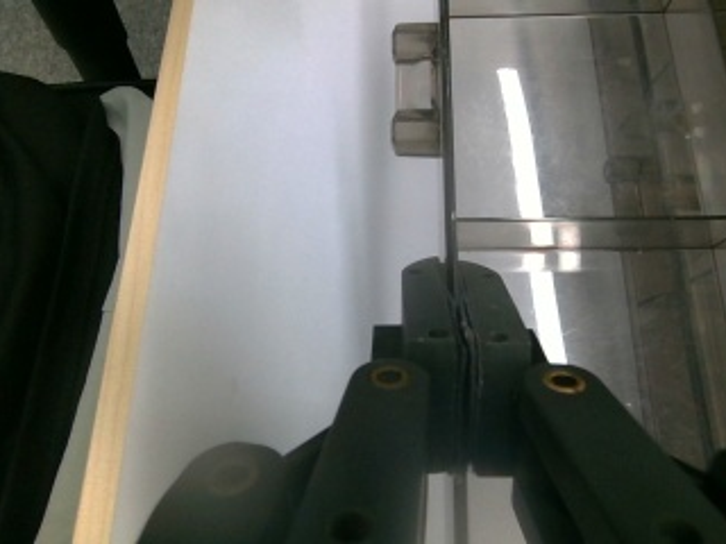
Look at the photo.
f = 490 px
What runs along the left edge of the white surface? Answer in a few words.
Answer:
A light wooden strip
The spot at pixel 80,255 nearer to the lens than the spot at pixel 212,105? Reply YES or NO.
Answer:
NO
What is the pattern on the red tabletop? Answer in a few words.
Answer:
The tabletop is plain white, not red.
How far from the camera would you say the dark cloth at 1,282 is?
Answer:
about 284 mm
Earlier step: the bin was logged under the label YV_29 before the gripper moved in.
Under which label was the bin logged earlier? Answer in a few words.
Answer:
YV_29
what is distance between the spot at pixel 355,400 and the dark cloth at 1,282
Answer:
about 292 mm
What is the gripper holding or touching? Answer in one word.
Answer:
Container
